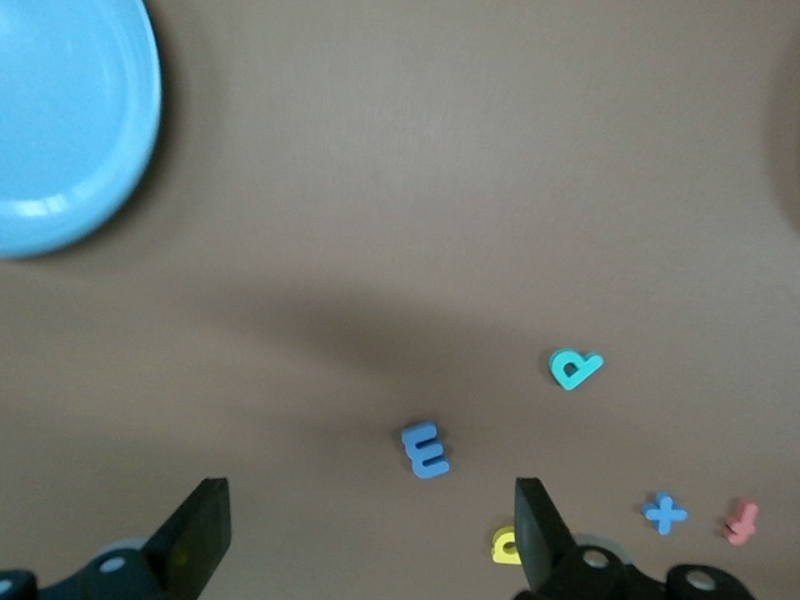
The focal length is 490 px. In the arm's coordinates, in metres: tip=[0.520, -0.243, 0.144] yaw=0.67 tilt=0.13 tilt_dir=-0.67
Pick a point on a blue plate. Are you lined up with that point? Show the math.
Blue plate: pixel (79, 59)
Where the gripper would land: (380, 350)
Gap right in the image ≈ -0.164 m
Gap up in the image ≈ 0.176 m
Image right, in the arm's axes = (cos(yaw), sin(yaw)) = (cos(0.67), sin(0.67)) = (0.784, 0.621)
Image up, in the arm's axes = (-sin(yaw), cos(yaw)) = (-0.621, 0.784)
Move = gap right × image right + gap up × image up = -0.164 × (0.784, 0.621) + 0.176 × (-0.621, 0.784) = (-0.238, 0.036) m
Target = tip + move = (0.520, -0.243) + (-0.238, 0.036) = (0.282, -0.207) m
Length of the move = √((-0.238)² + 0.036²) = 0.241 m
Lined up (within 0.02 m)? 0.241 ≥ 0.02, so no
